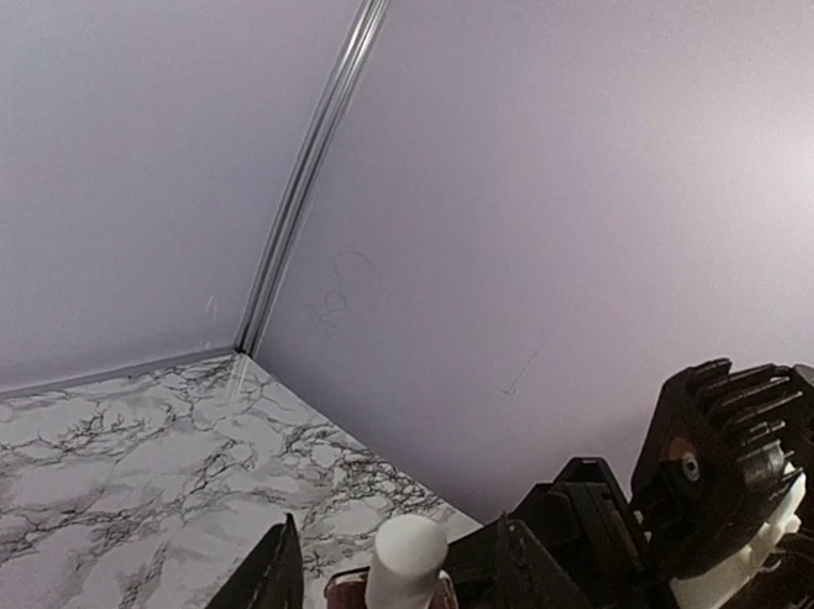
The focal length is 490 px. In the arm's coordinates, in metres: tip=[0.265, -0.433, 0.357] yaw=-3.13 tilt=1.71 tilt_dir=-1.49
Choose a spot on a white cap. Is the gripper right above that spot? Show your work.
White cap: at (411, 546)
Spot straight below the gripper: (397, 547)
Error right in the picture ≈ 0.003 m
Error up in the picture ≈ 0.001 m
Picture right, in the arm's axes = (cos(yaw), sin(yaw)) = (cos(-3.13), sin(-3.13)) = (-1.000, -0.012)
Picture up, in the arm's axes = (-sin(yaw), cos(yaw)) = (0.012, -1.000)
Move = error right × picture right + error up × picture up = 0.003 × (-1.000, -0.012) + 0.001 × (0.012, -1.000) = (-0.003, -0.001) m
Target = tip + move = (0.265, -0.433) + (-0.003, -0.001) = (0.262, -0.434) m
Length of the move = √((-0.003)² + (-0.001)²) = 0.003 m
Lined up (within 0.02 m)? 0.003 < 0.02, so yes
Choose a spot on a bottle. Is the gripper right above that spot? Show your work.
Bottle: at (405, 593)
Spot straight below the gripper: (397, 547)
Error right in the picture ≈ 0.007 m
Error up in the picture ≈ -0.002 m
Picture right, in the arm's axes = (cos(yaw), sin(yaw)) = (cos(-3.13), sin(-3.13)) = (-1.000, -0.012)
Picture up, in the arm's axes = (-sin(yaw), cos(yaw)) = (0.012, -1.000)
Move = error right × picture right + error up × picture up = 0.007 × (-1.000, -0.012) + (-0.002) × (0.012, -1.000) = (-0.007, 0.002) m
Target = tip + move = (0.265, -0.433) + (-0.007, 0.002) = (0.258, -0.431) m
Length of the move = √((-0.007)² + 0.002²) = 0.007 m
Lined up (within 0.02 m)? 0.007 < 0.02, so yes
